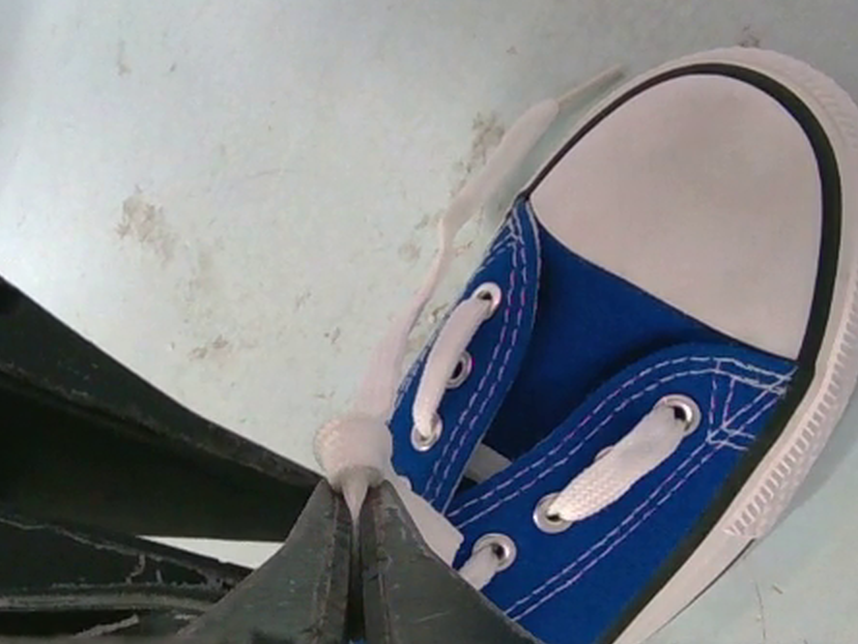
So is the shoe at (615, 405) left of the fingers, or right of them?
That's right.
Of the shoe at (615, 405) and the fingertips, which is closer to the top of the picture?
The shoe at (615, 405) is nearer the top of the picture than the fingertips.
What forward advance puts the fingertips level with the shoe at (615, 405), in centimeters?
Close to 3.0 centimeters.
